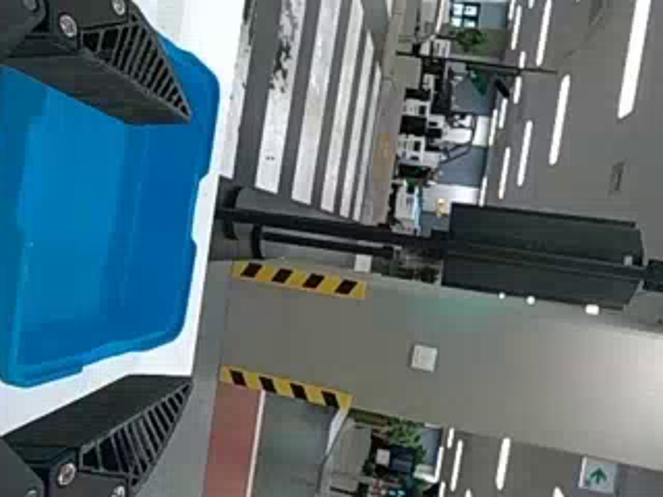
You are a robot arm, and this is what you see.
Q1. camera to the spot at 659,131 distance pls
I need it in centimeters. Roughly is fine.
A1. About 335 centimeters

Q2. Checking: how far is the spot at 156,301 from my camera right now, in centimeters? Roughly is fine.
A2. About 55 centimeters

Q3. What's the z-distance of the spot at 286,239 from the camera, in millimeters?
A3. About 3046 millimeters

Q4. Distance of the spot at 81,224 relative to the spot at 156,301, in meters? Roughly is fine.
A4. About 0.12 meters

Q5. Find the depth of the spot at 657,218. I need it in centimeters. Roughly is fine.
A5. About 317 centimeters

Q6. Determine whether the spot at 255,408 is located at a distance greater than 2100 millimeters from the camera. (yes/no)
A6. Yes

